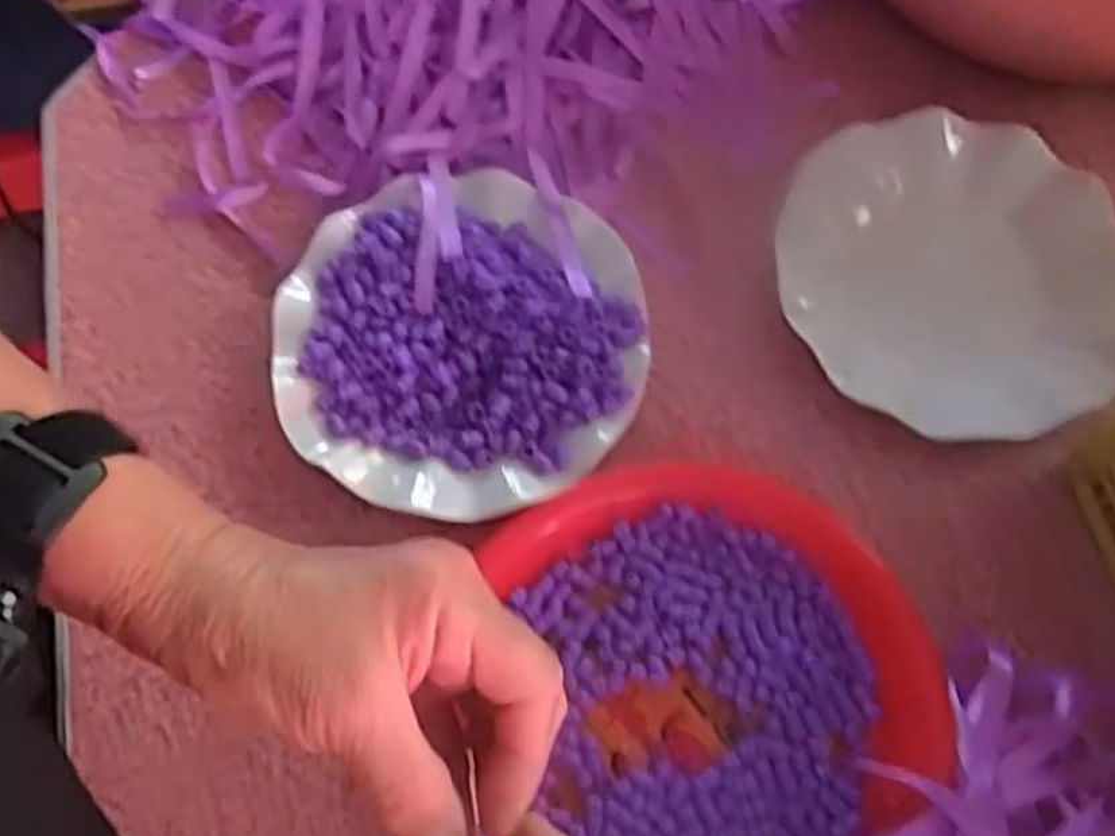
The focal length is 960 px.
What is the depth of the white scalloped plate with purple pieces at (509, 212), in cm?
48.8
